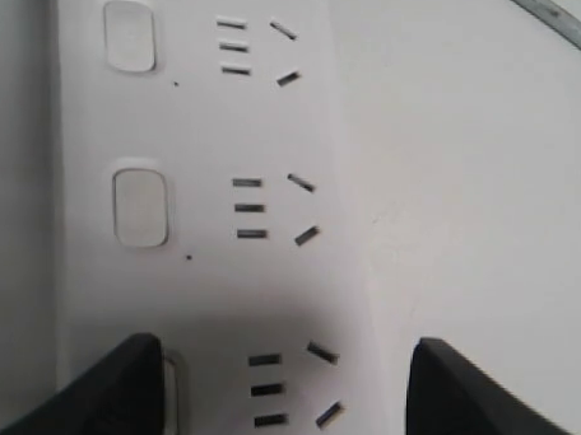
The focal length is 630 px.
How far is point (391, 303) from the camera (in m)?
0.198
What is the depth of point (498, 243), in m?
0.222
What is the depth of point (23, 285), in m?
0.155
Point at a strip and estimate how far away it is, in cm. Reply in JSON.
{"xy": [241, 279], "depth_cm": 14.7}
